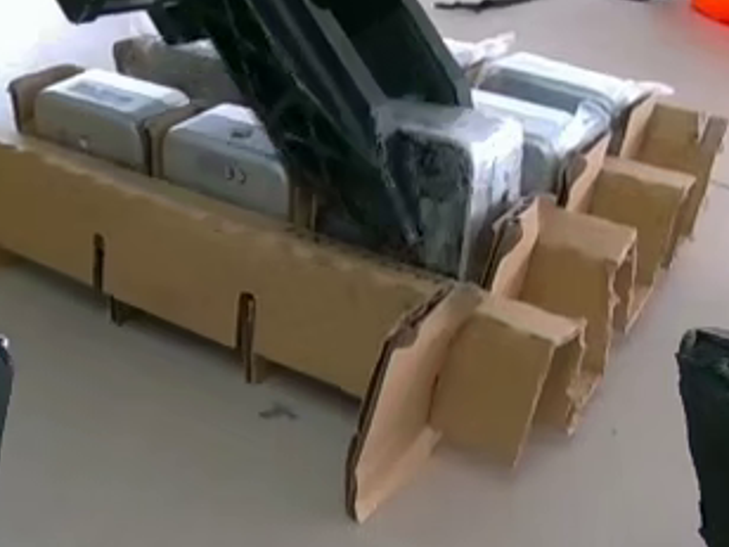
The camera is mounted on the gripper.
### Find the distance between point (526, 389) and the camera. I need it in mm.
It's about 194 mm away.

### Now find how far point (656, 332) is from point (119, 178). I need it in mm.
Somewhere around 151 mm.

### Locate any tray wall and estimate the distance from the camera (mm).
(173, 266), 221 mm

